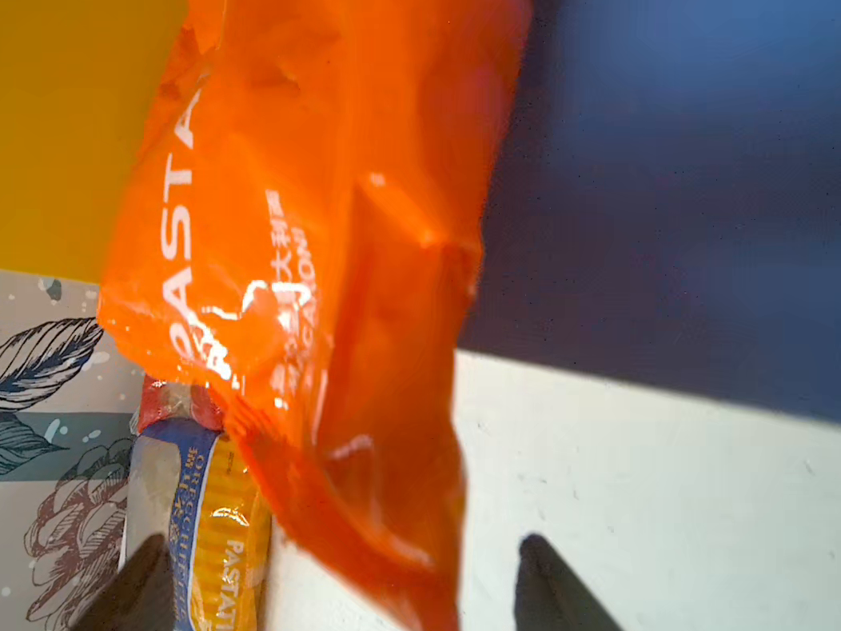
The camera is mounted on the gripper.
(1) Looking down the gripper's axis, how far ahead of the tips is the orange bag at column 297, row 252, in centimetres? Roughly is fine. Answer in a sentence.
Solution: Along the tool axis, the orange bag at column 297, row 252 sits beyond the tool tip by 4 cm.
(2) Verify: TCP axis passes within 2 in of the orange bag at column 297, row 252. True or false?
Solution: True
